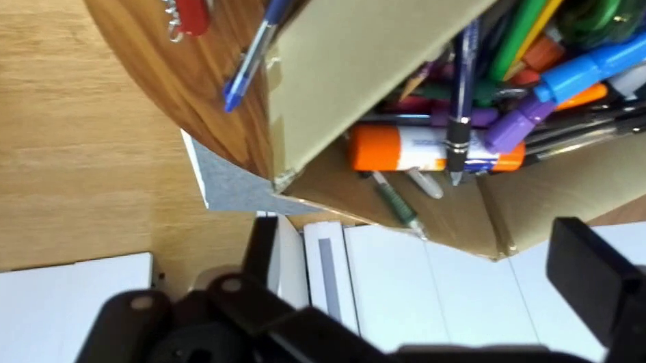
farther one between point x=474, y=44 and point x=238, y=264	point x=238, y=264
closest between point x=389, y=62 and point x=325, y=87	point x=389, y=62
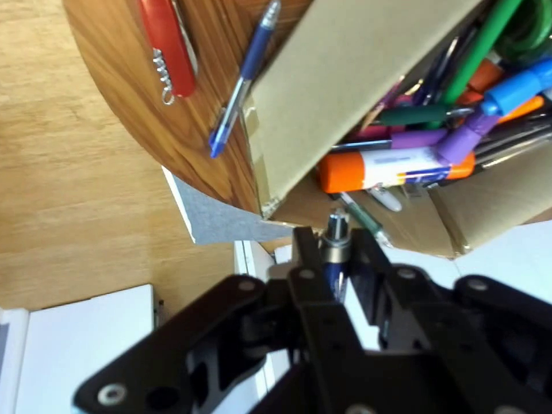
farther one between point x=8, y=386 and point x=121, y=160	point x=8, y=386
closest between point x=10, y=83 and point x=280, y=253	point x=10, y=83
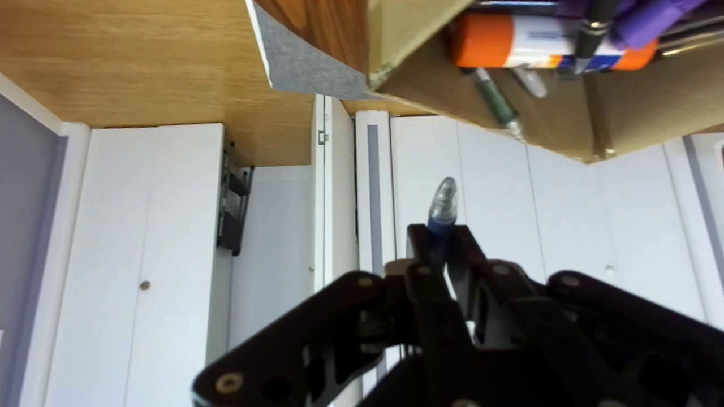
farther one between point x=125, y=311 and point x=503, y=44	point x=125, y=311
